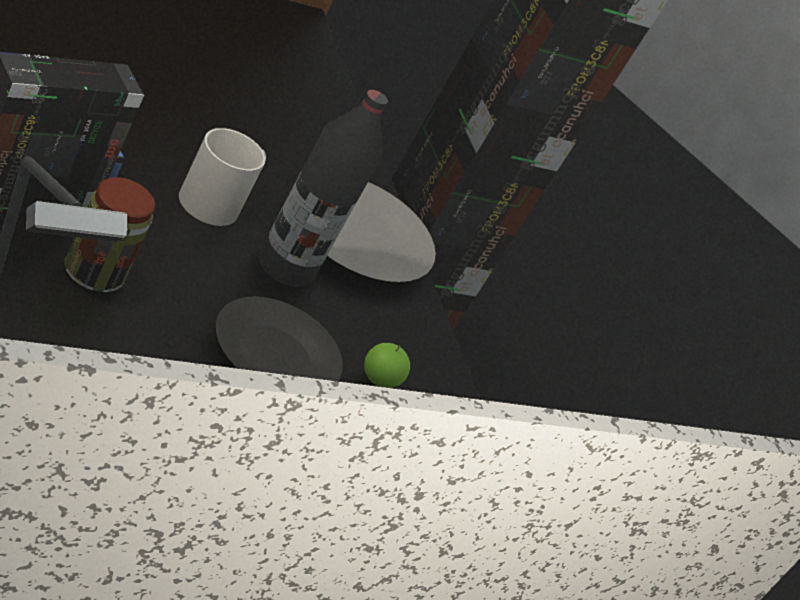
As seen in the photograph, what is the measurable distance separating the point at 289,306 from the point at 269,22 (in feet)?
2.602

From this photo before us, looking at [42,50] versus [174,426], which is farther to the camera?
[42,50]

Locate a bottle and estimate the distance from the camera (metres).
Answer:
[325,194], 1.997 metres

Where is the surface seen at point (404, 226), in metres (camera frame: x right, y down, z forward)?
(0.007, -0.116, 2.320)

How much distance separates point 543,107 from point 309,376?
1397 mm

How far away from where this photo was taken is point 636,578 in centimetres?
148.4

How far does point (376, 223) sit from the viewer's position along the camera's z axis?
2.304 m

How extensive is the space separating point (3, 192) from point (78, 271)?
0.148 metres

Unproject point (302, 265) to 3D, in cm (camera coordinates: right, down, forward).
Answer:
(-13.7, -4.9, 207.2)

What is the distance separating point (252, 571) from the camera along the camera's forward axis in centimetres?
129.6

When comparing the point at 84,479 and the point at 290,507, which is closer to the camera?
the point at 84,479

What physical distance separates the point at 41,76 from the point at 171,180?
1.192 ft

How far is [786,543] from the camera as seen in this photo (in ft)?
4.971

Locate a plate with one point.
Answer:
(277, 339)

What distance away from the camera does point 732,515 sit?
1.447 metres

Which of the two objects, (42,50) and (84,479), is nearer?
(84,479)

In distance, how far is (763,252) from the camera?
192.24 inches

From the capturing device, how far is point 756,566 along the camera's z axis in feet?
5.027

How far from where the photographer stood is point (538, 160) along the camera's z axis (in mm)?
3292
